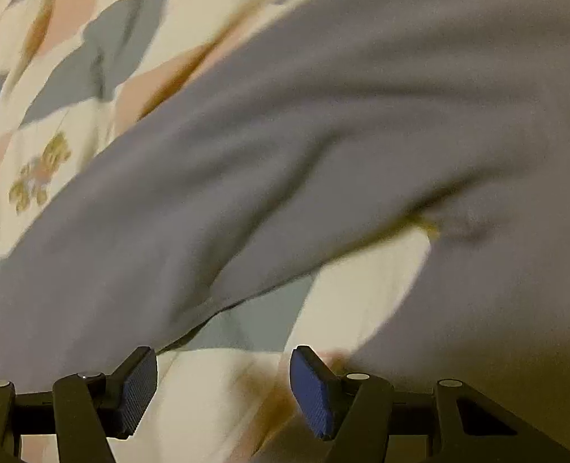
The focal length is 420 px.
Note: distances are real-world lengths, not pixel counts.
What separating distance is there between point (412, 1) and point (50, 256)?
29.4cm

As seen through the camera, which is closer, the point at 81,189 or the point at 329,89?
the point at 329,89

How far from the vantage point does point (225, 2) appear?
0.949 ft

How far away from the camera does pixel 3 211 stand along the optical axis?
1.059 ft

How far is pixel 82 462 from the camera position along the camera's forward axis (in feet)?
0.180

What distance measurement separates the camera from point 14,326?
27.5cm

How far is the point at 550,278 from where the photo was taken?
150 mm

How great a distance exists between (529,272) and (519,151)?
0.174 feet

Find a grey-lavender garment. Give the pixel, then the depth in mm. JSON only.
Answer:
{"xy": [337, 104], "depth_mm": 207}

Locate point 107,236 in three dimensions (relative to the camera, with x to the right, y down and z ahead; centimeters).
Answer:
(-11.1, 0.2, 24.8)

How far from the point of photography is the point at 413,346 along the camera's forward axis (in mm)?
173

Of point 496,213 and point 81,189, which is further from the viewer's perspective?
point 81,189

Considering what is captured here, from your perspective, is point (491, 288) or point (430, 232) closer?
point (491, 288)

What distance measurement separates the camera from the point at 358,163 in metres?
0.199

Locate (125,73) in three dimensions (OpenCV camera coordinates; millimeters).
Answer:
(-128, -134, 315)

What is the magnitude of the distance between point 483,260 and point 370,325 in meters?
0.061

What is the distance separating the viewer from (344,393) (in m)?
0.098

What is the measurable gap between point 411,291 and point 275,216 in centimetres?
7.9
